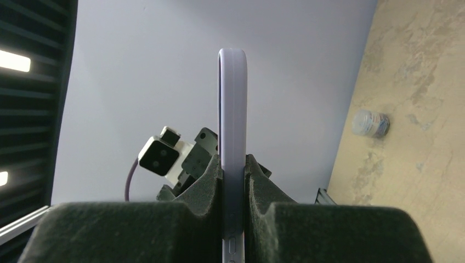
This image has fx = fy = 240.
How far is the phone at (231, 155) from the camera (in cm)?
11.1
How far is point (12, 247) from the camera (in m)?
2.26
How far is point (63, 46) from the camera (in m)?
2.29
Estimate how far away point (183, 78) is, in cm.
76.2
